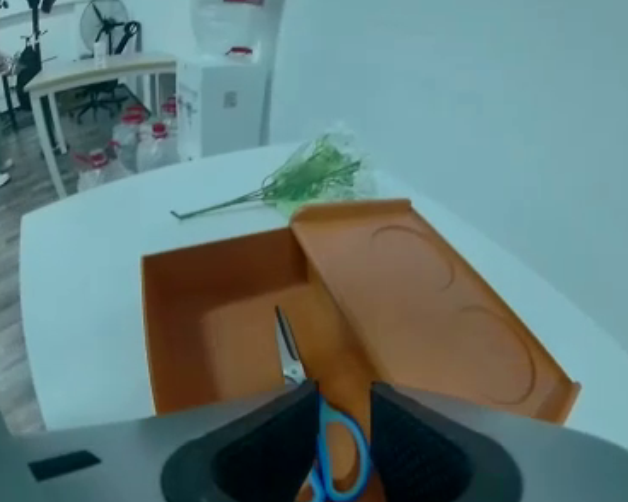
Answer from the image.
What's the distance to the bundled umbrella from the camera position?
Can't see any bundled umbrella

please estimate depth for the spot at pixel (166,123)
105.9 centimeters

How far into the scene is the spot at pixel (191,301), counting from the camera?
21.1 centimeters

